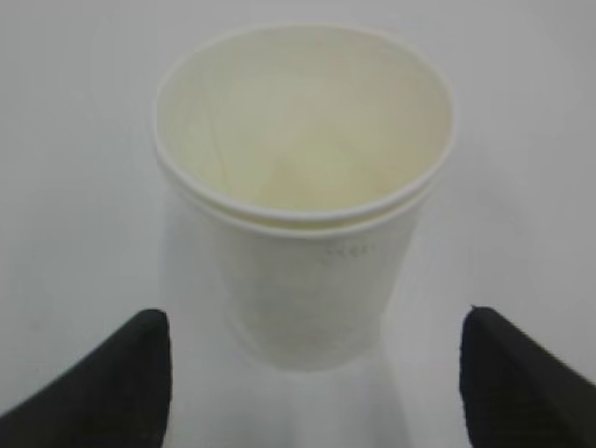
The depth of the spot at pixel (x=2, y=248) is 21.9 centimeters.
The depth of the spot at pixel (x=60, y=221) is 22.8 centimeters.
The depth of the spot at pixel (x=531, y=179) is 23.8 centimeters.
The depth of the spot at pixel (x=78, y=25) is 32.9 centimeters.
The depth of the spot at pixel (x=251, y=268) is 13.5 centimeters.
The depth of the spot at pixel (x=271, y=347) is 17.4 centimeters.
